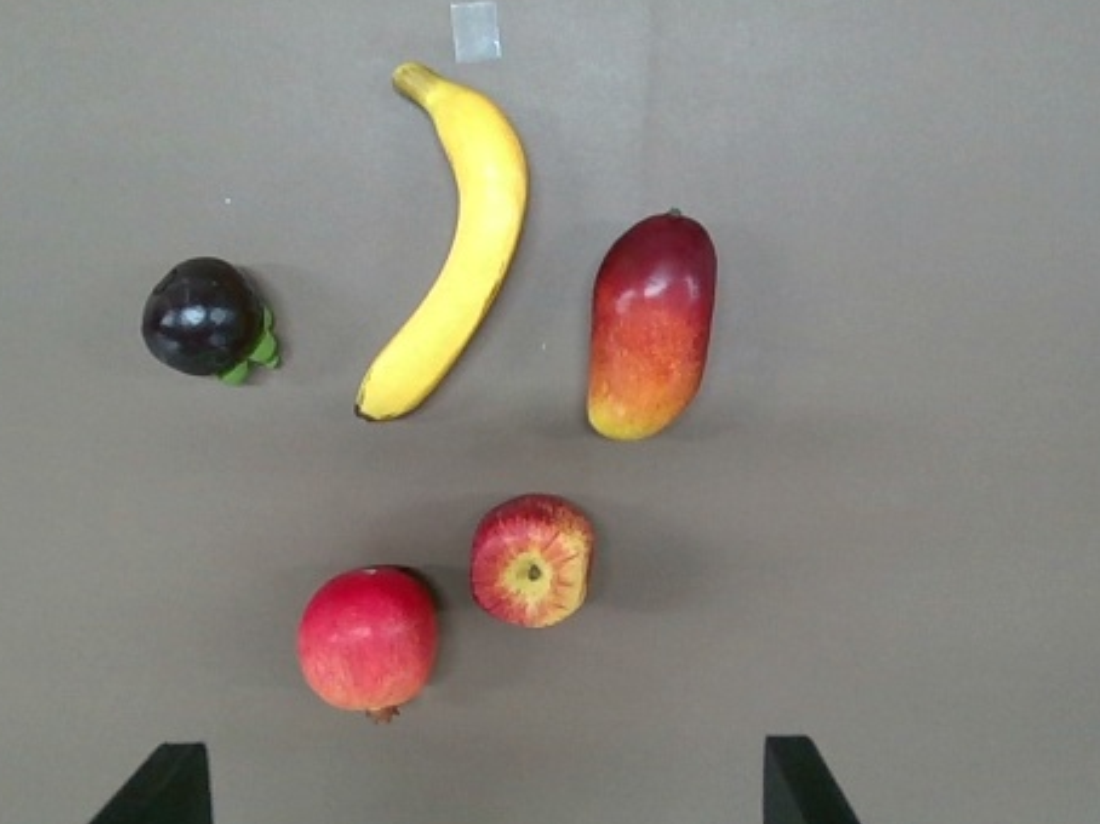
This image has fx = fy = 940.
- Tell me the width of the small round apple at <531, 553> in the real world. In cm, please.
- 6.2 cm
- I'd like to know the width of the uniformly red fruit at <369, 624>. In cm, please.
- 7.5 cm
- How far is the uniformly red fruit at <369, 624> from me, looking through this camera in cm?
- 50.1 cm
- Now find how far the uniformly red fruit at <369, 624> is from the small round apple at <531, 553>. In cm, please.
- 9.5 cm
